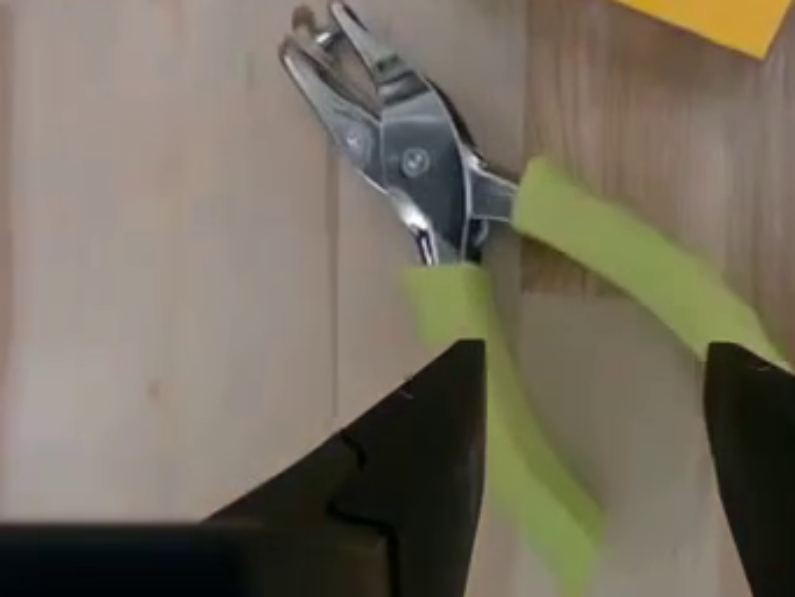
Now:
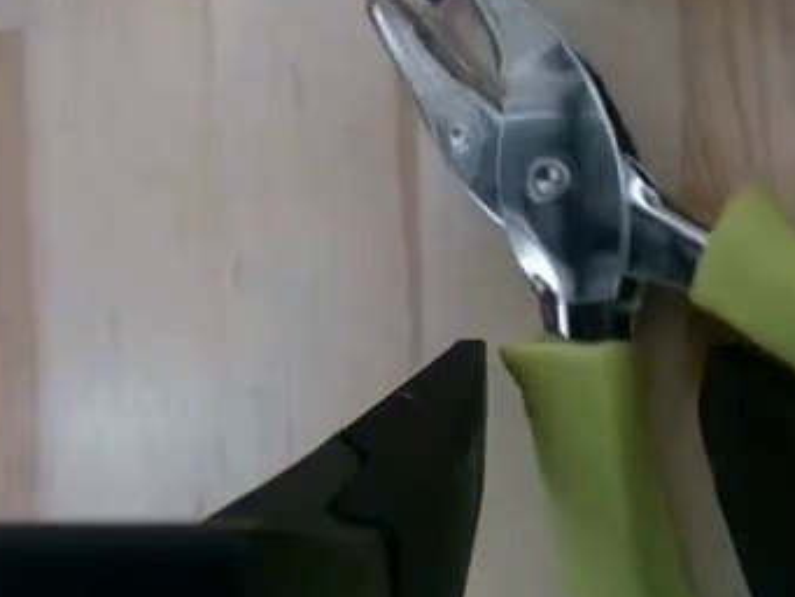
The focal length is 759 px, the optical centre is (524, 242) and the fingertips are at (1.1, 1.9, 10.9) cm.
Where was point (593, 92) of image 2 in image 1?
[442, 106]
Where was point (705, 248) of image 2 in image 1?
[517, 195]
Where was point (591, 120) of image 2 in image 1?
[441, 123]
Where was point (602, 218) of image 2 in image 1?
[453, 184]
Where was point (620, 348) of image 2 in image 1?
[473, 268]
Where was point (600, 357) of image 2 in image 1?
[459, 275]
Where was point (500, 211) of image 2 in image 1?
[384, 185]
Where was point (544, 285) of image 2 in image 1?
[418, 230]
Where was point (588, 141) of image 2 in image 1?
[440, 136]
